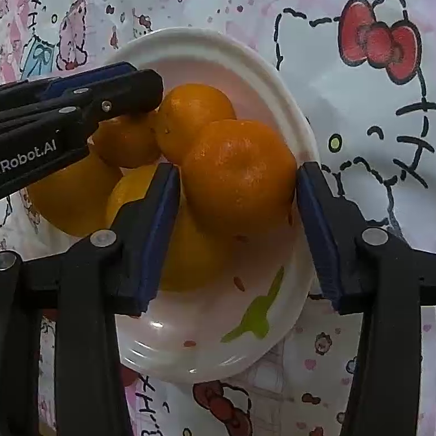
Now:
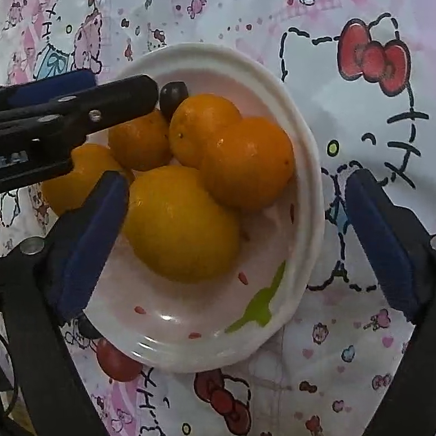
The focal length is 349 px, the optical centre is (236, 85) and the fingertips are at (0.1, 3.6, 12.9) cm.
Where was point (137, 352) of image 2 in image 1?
[131, 359]
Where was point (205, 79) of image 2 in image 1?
[193, 67]
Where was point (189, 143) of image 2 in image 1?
[176, 138]
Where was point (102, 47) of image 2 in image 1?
[87, 36]
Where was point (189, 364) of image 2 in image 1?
[185, 373]
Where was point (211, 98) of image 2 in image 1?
[198, 88]
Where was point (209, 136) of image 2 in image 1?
[196, 130]
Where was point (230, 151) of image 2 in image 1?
[218, 149]
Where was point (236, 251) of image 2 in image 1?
[230, 255]
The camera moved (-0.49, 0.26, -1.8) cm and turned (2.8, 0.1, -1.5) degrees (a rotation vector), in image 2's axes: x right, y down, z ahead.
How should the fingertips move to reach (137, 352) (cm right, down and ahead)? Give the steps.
Match in image 1: (131, 359)
Lens distortion: too large to triangulate
Estimated depth ≈ 15.2 cm
Right of the camera ≈ -5.7 cm
Down from the camera ≈ 15.5 cm
Offset = (right, down, depth) − fingertips = (-5.7, 15.5, 15.2) − (0.1, 3.6, 12.9) = (-5.8, 11.9, 2.3) cm
Between the fingers? no
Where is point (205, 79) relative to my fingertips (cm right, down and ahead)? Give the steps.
Match in image 1: (193, 67)
Lens distortion: small
Without the rotation = (193, 67) rotated by (-2.8, -0.1, 1.5) degrees = (193, 83)
Disparity in x = 193 − 205 = -12 px
Pixels from centre = 193 − 236 = -43 px
Depth = (focal length × move right − pixels from centre × move ahead) ÷ disparity = (349 × (-0.49) − (-43) × (-1.8)) ÷ (-12) = (-171.01 − 77.4) ÷ (-12) = -248.41 ÷ (-12) = 20.7 cm
Right of the camera = (x − centre x) × depth ÷ focal length = (205 − 236) × 20.7 ÷ 349 = -1.8 cm
Down from the camera = (y − centre y) × depth ÷ focal length = (79 − 85) × 20.7 ÷ 349 = -0.4 cm
Offset = (right, down, depth) − fingertips = (-1.8, -0.4, 20.7) − (0.1, 3.6, 12.9) = (-1.9, -4.0, 7.8) cm
Between the fingers? no
